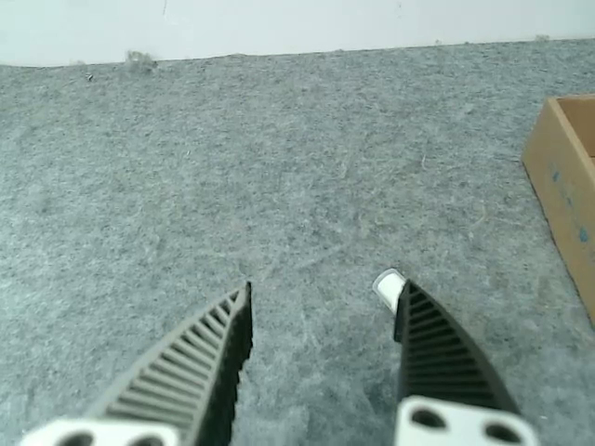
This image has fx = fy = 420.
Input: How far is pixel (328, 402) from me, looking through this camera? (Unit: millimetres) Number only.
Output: 189
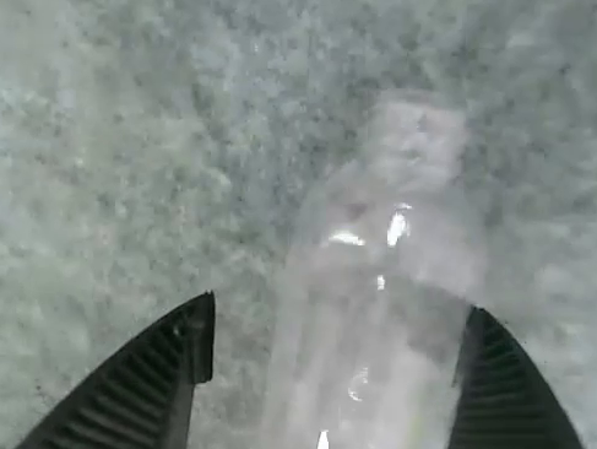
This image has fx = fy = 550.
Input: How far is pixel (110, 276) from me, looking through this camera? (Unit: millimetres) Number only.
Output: 157
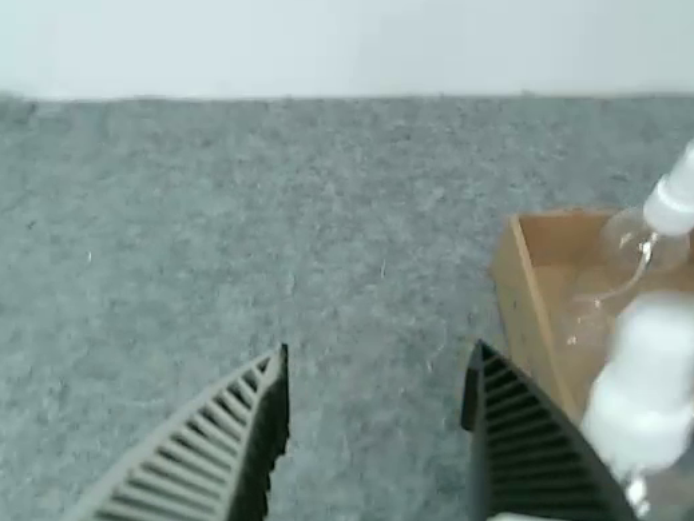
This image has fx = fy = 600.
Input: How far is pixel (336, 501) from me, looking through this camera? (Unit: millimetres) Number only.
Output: 277
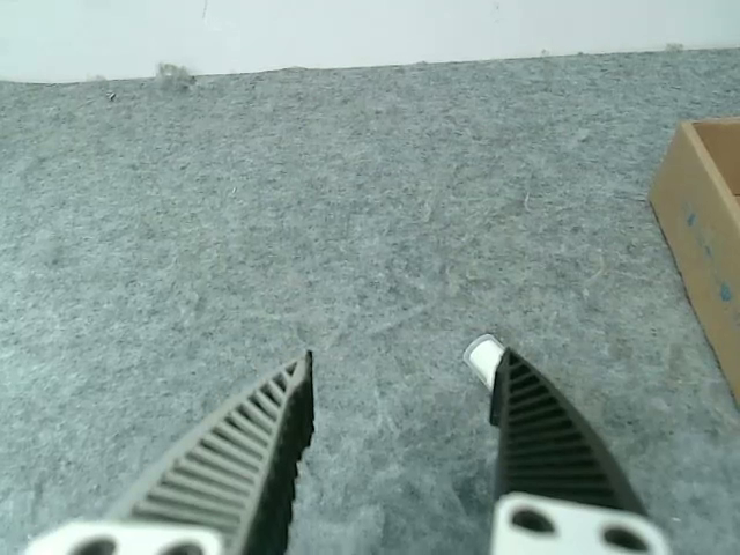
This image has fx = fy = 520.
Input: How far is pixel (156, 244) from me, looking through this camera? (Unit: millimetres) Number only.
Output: 270
